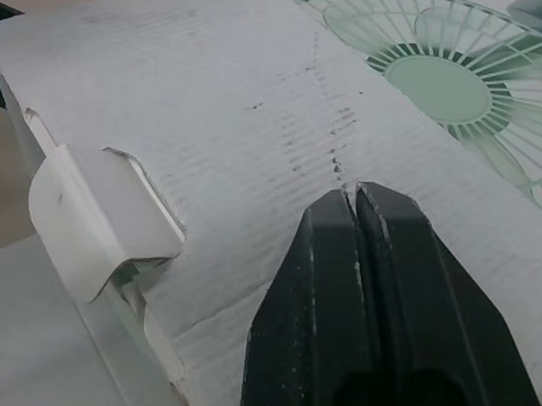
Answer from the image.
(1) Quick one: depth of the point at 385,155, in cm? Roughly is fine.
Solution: approximately 12 cm
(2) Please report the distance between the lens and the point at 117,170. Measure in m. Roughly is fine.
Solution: approximately 0.11 m
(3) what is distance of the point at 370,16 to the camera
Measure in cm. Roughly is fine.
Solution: approximately 16 cm
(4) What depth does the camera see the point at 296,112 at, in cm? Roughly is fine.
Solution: approximately 12 cm
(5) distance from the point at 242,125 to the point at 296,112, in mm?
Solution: approximately 14 mm
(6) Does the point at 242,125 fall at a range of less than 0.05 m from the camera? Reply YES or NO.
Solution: NO
